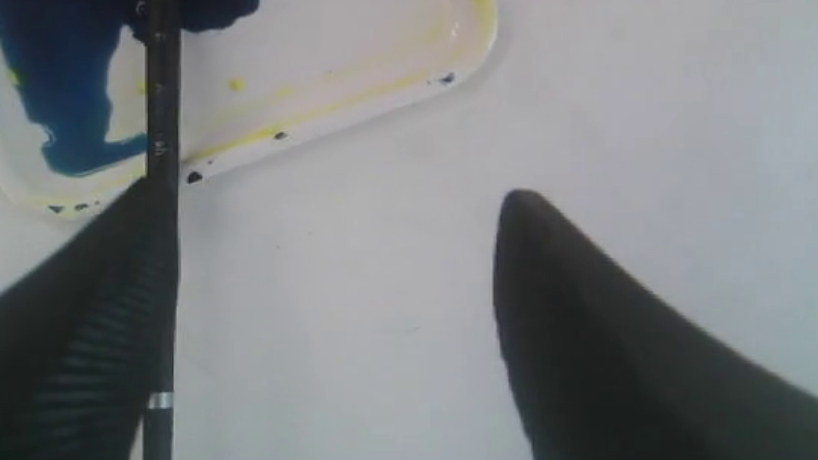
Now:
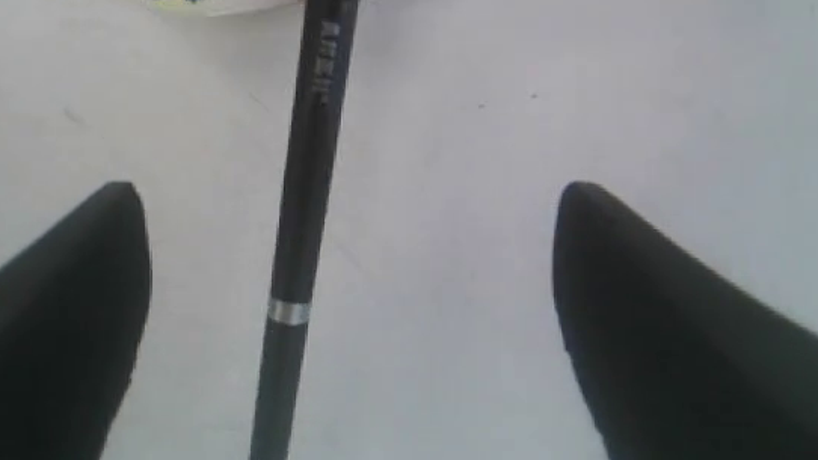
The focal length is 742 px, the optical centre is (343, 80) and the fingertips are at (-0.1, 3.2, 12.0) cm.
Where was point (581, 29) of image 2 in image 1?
[321, 182]
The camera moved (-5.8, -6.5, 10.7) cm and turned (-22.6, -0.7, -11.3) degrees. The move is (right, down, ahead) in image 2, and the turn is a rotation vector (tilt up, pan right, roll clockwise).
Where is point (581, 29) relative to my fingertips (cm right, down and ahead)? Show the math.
In image 1: (321, 182)
Lens distortion: small
Corrected for the turn = (321, 182) rotated by (22.6, 0.7, 11.3) degrees = (339, -119)
Shift in x = 339 − 581 = -242 px
Pixels from centre = 339 − 343 = -4 px
Depth = (focal length × move right − pixels from centre × move ahead) ÷ shift = (742 × (-5.8) − (-4) × 10.7) ÷ (-242) = (-4303.6 − (-42.8)) ÷ (-242) = -4260.8 ÷ (-242) = 17.6 cm
Right of the camera = (x − centre x) × depth ÷ focal length = (581 − 343) × 17.6 ÷ 742 = 5.6 cm
Down from the camera = (y − centre y) × depth ÷ focal length = (29 − 80) × 17.6 ÷ 742 = -1.2 cm
Offset = (right, down, depth) − fingertips = (5.6, -1.2, 17.6) − (-0.1, 3.2, 12.0) = (5.7, -4.4, 5.6) cm
Is that point where the fingertips would close? no
